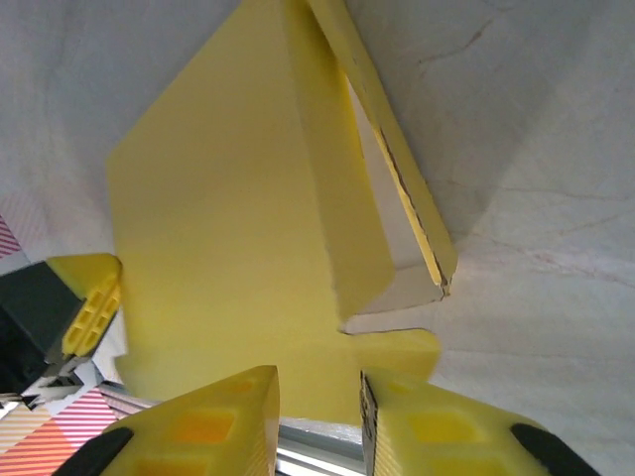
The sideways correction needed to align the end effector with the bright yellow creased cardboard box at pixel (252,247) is 28 mm left.
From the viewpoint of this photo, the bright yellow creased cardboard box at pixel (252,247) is 166 mm away.
